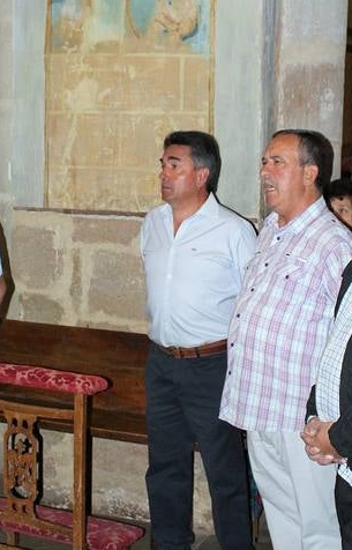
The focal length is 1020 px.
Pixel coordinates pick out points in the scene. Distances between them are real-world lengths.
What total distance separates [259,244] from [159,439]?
2.85ft

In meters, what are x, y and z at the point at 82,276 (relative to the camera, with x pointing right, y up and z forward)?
(-0.43, -0.01, 4.69)

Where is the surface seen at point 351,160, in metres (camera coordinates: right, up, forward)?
(2.04, 1.33, 11.78)

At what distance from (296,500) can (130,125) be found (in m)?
1.91

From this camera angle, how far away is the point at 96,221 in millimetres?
4614

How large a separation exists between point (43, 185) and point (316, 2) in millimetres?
1498

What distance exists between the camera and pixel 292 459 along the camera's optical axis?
3.21 meters

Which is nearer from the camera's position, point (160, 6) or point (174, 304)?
point (174, 304)

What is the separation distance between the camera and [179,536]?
3896mm

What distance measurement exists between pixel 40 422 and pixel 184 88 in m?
1.52

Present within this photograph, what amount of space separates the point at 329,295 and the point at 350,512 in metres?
0.81

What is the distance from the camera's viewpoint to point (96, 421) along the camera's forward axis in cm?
414

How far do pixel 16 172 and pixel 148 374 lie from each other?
145 cm

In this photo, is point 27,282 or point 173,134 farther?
point 27,282

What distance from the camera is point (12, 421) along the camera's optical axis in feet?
12.2

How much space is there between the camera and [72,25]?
454cm

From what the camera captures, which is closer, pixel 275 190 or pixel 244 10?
pixel 275 190

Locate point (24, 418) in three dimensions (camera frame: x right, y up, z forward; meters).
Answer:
(-0.54, -0.51, 3.70)

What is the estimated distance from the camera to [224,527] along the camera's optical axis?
12.1 feet

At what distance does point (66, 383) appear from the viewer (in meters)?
3.55

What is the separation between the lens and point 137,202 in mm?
4540
